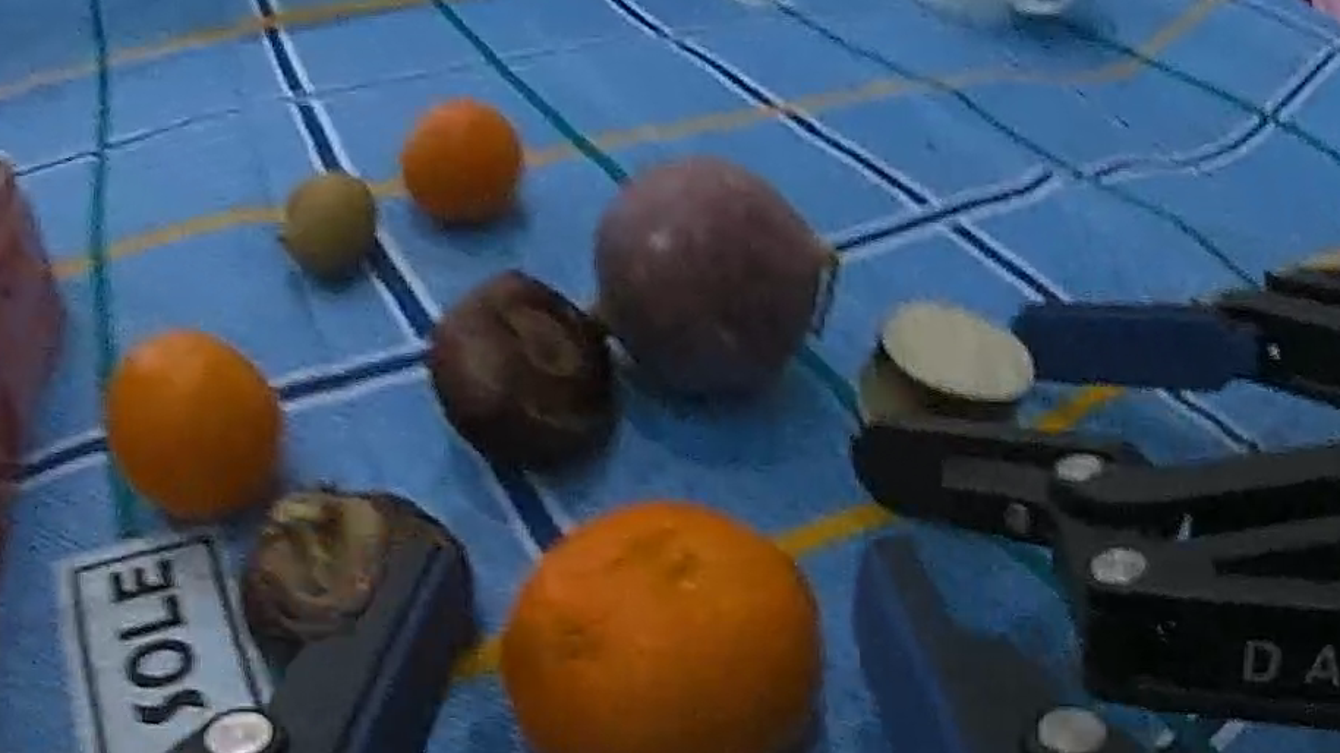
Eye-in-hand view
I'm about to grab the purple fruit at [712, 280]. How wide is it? Approximately 1.9 inches.
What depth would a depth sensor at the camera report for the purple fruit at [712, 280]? Approximately 6.7 inches.
